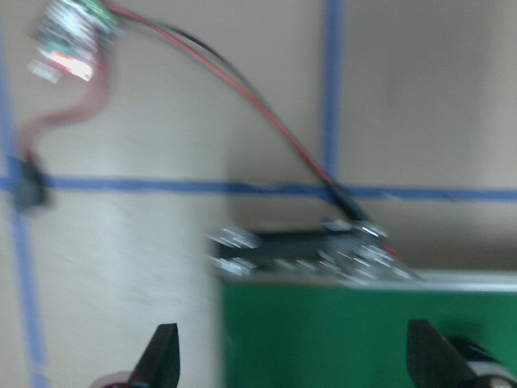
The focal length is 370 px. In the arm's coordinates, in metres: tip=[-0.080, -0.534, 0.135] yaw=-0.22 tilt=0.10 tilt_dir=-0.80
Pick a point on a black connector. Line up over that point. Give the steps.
Black connector: pixel (29, 185)
Spot straight below the gripper: (270, 266)
Gap right in the image ~ -0.170 m
Gap up in the image ~ 0.049 m
Image right, in the arm's axes = (cos(yaw), sin(yaw)) = (cos(-0.22), sin(-0.22)) = (0.976, -0.218)
Image up, in the arm's axes = (-sin(yaw), cos(yaw)) = (0.218, 0.976)
Move = gap right * image right + gap up * image up = -0.170 * (0.976, -0.218) + 0.049 * (0.218, 0.976) = (-0.155, 0.085) m
Goal = tip + move = (-0.080, -0.534) + (-0.155, 0.085) = (-0.235, -0.449) m
Distance to move = sqrt((-0.155)**2 + 0.085**2) = 0.177 m
Lined up before the move (within 0.02 m)? 0.177 >= 0.02, so no
